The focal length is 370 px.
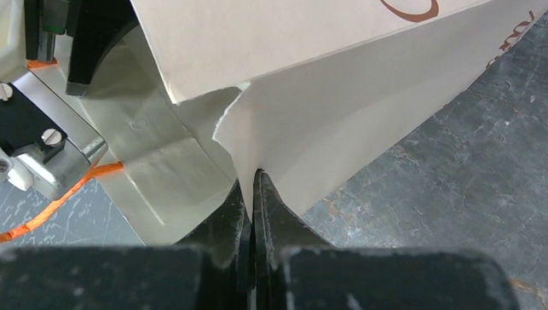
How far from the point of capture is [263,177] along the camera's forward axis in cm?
13.5

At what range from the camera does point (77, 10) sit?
0.132 m

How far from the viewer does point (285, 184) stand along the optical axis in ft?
0.549

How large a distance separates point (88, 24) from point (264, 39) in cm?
12.5

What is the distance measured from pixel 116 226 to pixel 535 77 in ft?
1.488

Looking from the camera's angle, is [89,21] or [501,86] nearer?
[89,21]

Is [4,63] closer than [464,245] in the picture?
Yes

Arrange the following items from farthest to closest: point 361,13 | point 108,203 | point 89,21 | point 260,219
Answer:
point 108,203, point 89,21, point 361,13, point 260,219

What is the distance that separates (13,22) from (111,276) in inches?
4.67

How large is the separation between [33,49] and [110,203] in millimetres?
352

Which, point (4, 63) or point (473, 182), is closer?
point (4, 63)

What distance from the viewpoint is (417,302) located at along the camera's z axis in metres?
0.032

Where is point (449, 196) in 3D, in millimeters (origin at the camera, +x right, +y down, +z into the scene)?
(145, 34, 311)

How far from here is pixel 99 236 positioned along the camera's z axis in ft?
1.520

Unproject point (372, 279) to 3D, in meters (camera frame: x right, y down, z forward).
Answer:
(0.008, 0.011, 0.033)

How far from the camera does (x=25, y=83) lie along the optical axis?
0.118 m

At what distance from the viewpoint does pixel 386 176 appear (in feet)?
1.081

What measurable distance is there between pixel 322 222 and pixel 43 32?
0.280m

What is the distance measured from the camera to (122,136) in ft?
0.702

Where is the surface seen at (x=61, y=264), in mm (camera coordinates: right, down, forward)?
(-19, 10, 33)

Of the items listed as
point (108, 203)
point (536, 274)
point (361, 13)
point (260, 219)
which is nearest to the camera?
point (260, 219)

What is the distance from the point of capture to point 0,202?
546 millimetres

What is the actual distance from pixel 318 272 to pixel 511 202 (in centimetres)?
31.8
